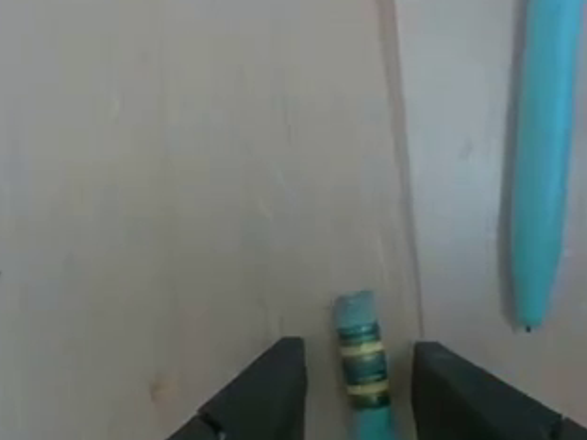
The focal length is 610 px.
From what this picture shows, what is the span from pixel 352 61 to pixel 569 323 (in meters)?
0.06

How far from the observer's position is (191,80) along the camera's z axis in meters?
0.12

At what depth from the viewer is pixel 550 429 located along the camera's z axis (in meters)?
0.07

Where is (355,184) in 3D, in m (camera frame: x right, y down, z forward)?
(0.011, -0.006, 0.113)

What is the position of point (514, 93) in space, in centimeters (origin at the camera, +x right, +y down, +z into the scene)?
(4.0, -2.3, 11.3)

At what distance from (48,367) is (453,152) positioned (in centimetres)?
8.5

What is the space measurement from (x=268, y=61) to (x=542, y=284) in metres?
0.06

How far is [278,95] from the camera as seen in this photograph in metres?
0.11

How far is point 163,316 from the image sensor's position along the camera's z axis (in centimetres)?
11.2

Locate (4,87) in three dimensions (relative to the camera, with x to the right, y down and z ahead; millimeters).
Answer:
(-54, -24, 116)

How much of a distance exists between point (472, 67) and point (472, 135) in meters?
0.01

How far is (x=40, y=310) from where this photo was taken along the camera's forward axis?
0.371ft

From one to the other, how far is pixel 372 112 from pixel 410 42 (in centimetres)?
1.5

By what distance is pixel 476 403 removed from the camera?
0.08m

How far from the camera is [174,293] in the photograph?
0.11 metres

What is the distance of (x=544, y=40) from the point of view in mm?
112

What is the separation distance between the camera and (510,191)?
11.2 cm
